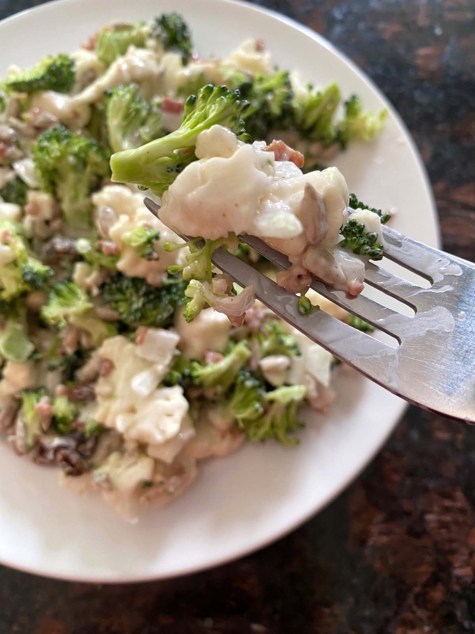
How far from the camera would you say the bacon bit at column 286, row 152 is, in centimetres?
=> 15 centimetres.
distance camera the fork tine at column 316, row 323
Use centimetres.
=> 14 centimetres.
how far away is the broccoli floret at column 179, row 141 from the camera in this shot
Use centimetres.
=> 14 centimetres.
